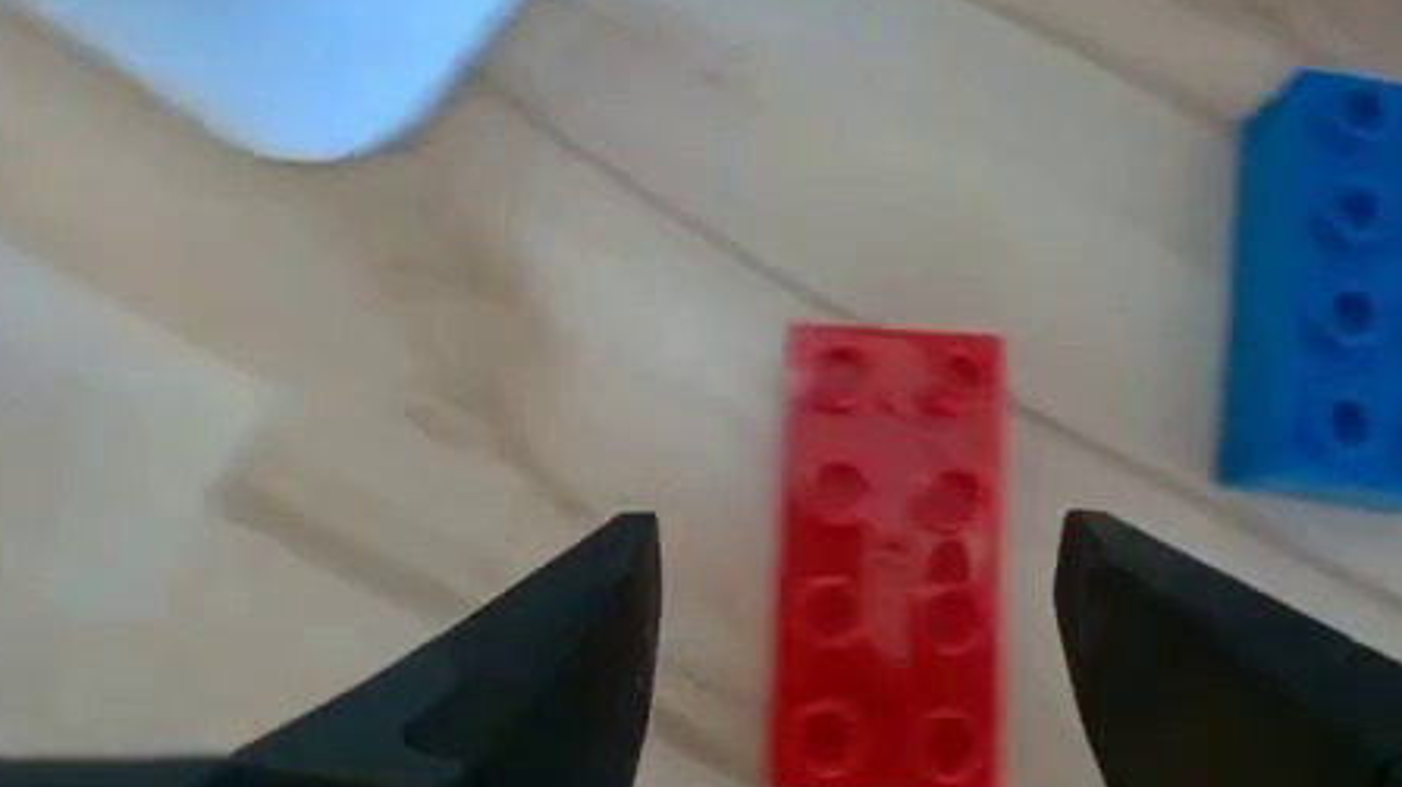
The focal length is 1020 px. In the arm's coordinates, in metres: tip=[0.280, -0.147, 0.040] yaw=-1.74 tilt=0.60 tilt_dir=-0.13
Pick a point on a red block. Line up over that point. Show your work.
Red block: pixel (886, 678)
Going straight down, the gripper lands at: (853, 573)
Gap right in the image ≈ 0.004 m
Gap up in the image ≈ -0.013 m
Image right, in the arm's axes = (cos(yaw), sin(yaw)) = (cos(-1.74), sin(-1.74)) = (-0.168, -0.986)
Image up, in the arm's axes = (-sin(yaw), cos(yaw)) = (0.986, -0.168)
Move = gap right * image right + gap up * image up = 0.004 * (-0.168, -0.986) + (-0.013) * (0.986, -0.168) = (-0.013, -0.002) m
Target = tip + move = (0.280, -0.147) + (-0.013, -0.002) = (0.267, -0.149) m
Distance to move = sqrt((-0.013)^2 + (-0.002)^2) = 0.013 m
Lined up before the move (within 0.02 m)? 0.013 < 0.02, so yes
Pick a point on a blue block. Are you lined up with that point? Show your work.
Blue block: pixel (1359, 377)
Going straight down, the gripper lands at: (853, 573)
Gap right in the image ≈ 0.073 m
Gap up in the image ≈ 0.028 m
Image right, in the arm's axes = (cos(yaw), sin(yaw)) = (cos(-1.74), sin(-1.74)) = (-0.168, -0.986)
Image up, in the arm's axes = (-sin(yaw), cos(yaw)) = (0.986, -0.168)
Move = gap right * image right + gap up * image up = 0.073 * (-0.168, -0.986) + 0.028 * (0.986, -0.168) = (0.015, -0.077) m
Target = tip + move = (0.280, -0.147) + (0.015, -0.077) = (0.295, -0.224) m
Distance to move = sqrt(0.015^2 + (-0.077)^2) = 0.078 m
Lined up (within 0.02 m)? 0.078 >= 0.02, so no
